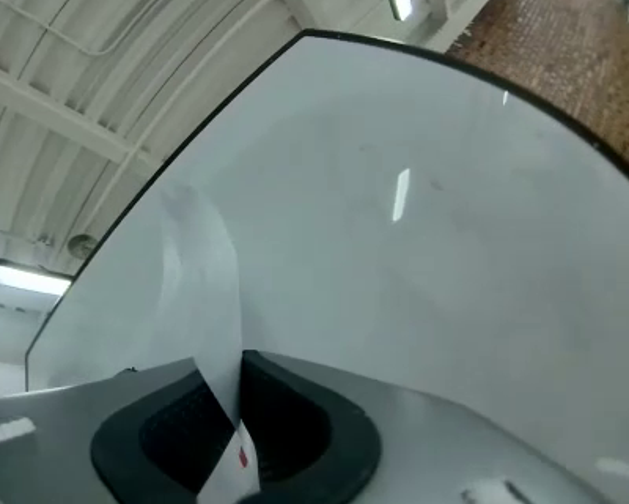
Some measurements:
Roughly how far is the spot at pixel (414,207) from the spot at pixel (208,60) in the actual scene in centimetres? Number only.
136.4
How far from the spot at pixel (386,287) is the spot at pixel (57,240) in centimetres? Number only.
216.4
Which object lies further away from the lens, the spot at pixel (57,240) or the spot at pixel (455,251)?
spot at pixel (57,240)
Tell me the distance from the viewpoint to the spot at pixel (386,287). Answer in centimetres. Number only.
22.0
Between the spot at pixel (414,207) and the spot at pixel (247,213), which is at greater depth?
spot at pixel (247,213)
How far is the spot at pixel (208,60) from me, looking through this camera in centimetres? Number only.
95.4
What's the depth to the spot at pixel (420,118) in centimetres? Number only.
25.8
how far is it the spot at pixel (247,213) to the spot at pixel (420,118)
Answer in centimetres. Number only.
23.5
